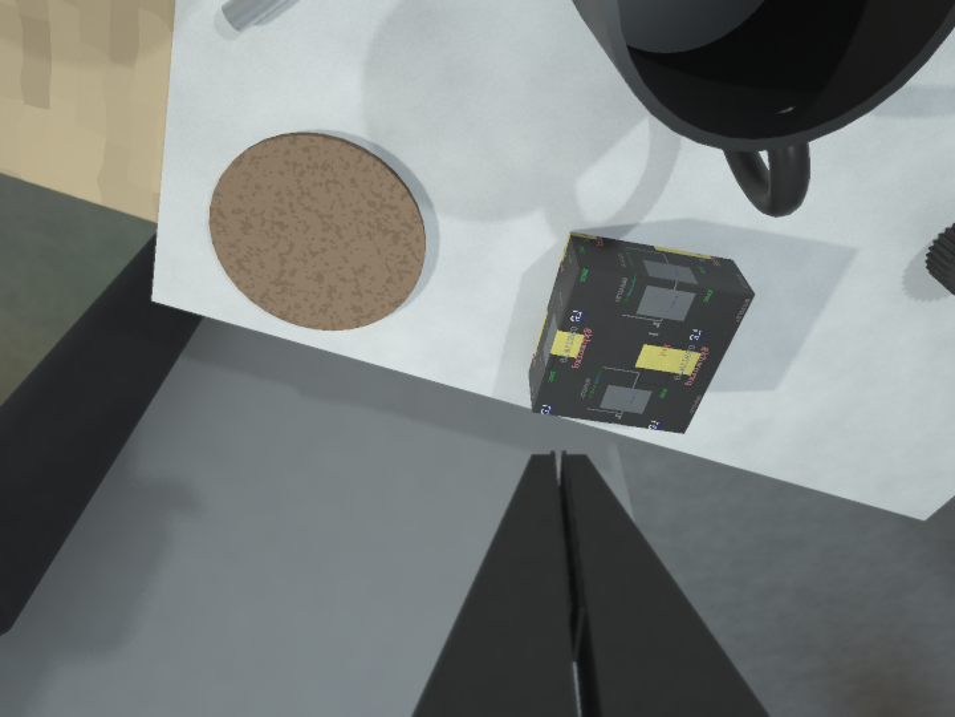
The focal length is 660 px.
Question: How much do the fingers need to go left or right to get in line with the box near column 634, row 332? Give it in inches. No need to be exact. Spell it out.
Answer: right: two inches

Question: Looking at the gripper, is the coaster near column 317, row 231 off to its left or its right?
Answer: left

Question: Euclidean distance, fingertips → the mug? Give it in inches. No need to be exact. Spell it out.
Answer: six inches

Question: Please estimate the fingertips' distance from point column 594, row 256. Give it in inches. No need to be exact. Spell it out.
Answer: six inches

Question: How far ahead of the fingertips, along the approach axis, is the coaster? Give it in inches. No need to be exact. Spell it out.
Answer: seven inches

